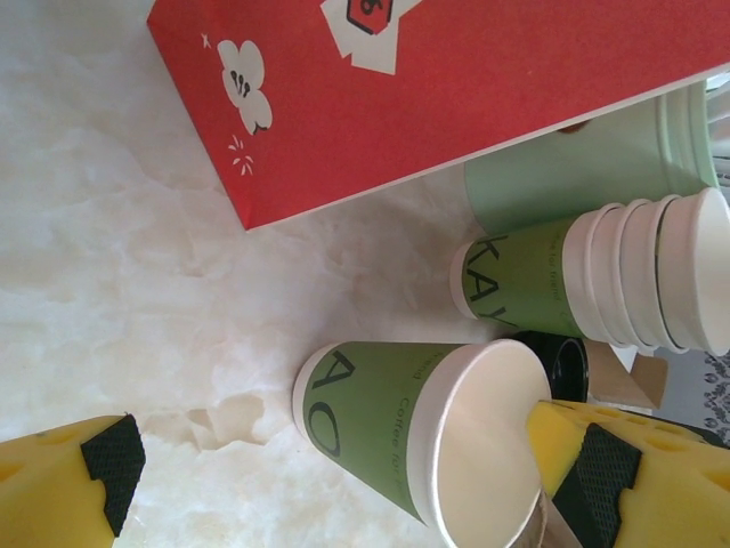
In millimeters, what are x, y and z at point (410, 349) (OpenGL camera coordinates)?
(24, -33, -203)

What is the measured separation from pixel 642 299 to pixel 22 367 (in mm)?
283

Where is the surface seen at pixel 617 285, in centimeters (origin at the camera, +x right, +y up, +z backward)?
(13.6, -0.4, -23.3)

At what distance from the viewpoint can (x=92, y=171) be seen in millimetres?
193

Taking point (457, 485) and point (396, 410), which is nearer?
point (396, 410)

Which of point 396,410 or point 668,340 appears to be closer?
point 396,410

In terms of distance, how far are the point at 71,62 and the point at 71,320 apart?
109 millimetres

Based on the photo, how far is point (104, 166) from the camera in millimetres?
196

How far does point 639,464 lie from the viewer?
0.077m

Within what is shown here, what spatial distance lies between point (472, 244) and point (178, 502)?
24.7 centimetres

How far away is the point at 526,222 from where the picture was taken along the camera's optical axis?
335mm

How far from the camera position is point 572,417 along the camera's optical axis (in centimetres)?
18.9

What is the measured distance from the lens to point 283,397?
246 millimetres

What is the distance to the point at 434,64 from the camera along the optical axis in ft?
0.389

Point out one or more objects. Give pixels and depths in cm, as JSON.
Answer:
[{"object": "small green cup", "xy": [382, 417], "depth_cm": 18.2}]

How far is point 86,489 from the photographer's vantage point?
0.255ft

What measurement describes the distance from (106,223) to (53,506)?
15.3 cm
